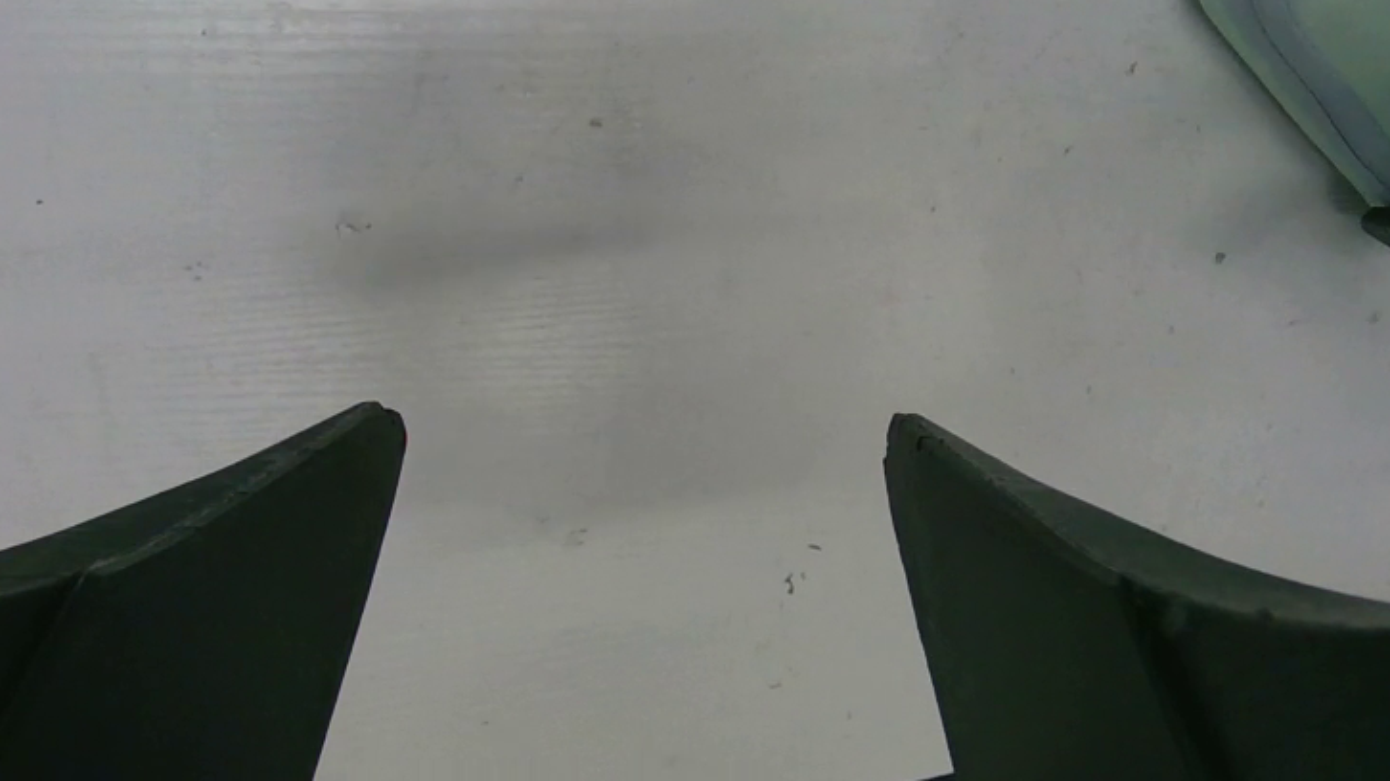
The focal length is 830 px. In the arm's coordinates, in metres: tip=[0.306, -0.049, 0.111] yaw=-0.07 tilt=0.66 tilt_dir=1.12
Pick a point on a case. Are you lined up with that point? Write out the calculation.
Case: pixel (1373, 18)
Where the gripper would land if it went straight down: (556, 295)
Gap right in the picture: about 0.277 m
Gap up in the picture: about 0.086 m
Picture right, in the arm's axes = (cos(yaw), sin(yaw)) = (cos(-0.07), sin(-0.07)) = (0.998, -0.070)
Picture up, in the arm's axes = (-sin(yaw), cos(yaw)) = (0.070, 0.998)
Move = gap right * picture right + gap up * picture up = 0.277 * (0.998, -0.070) + 0.086 * (0.070, 0.998) = (0.282, 0.066) m
Target = tip + move = (0.306, -0.049) + (0.282, 0.066) = (0.588, 0.017) m
Distance to move = sqrt(0.282^2 + 0.066^2) = 0.290 m
Lined up (within 0.02 m)? 0.290 >= 0.02, so no
